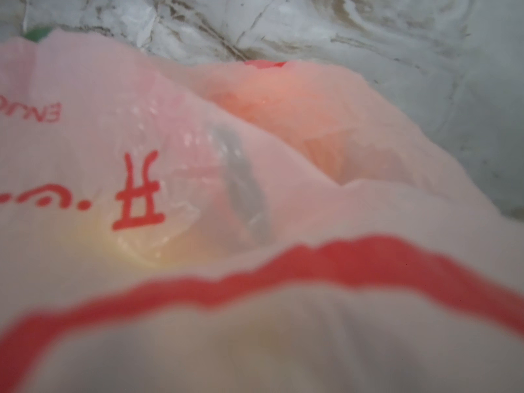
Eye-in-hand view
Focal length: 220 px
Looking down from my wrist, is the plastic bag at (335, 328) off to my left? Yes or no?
No.
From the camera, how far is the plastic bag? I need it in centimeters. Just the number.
7.6
